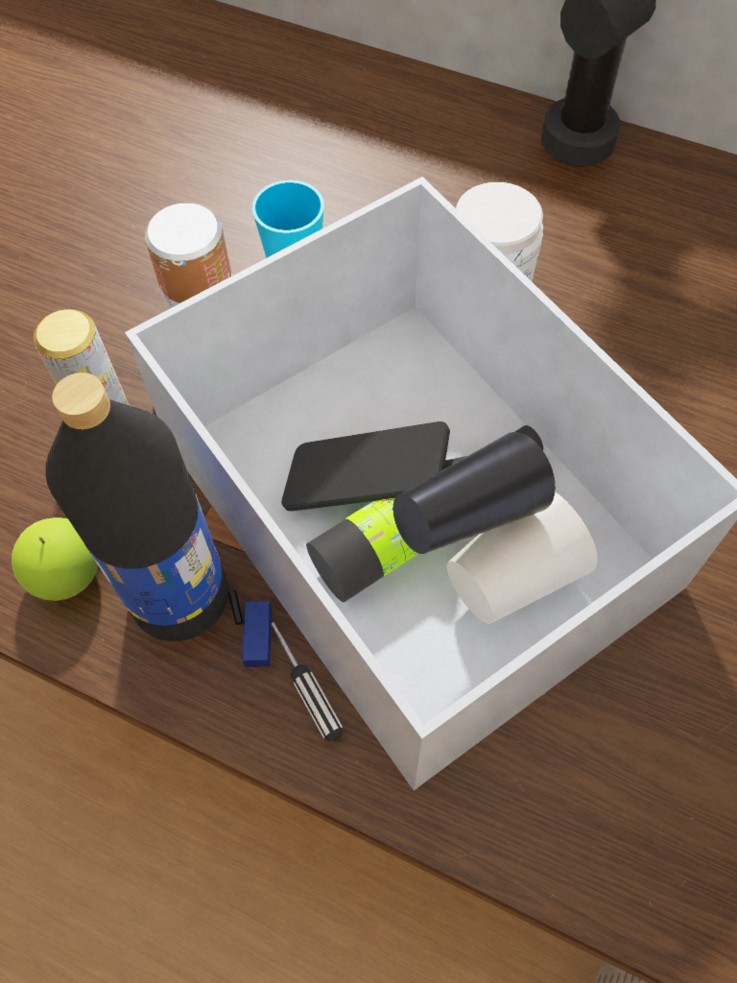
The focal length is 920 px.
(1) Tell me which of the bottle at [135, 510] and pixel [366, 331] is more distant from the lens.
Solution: pixel [366, 331]
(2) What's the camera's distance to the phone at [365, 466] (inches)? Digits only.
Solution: 32.4
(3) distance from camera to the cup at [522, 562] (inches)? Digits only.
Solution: 29.2
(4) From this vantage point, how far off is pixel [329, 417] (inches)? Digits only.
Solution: 35.5
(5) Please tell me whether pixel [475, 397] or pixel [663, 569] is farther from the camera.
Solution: pixel [475, 397]
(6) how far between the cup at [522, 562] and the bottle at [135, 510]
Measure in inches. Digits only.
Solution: 12.4
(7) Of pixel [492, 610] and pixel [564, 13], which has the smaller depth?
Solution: pixel [492, 610]
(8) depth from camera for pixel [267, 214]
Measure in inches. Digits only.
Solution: 36.4
